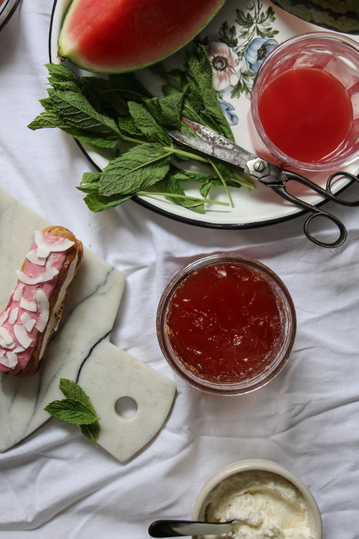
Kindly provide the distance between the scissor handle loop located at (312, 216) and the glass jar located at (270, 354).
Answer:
About 87 mm.
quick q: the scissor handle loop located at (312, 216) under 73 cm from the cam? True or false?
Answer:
True.
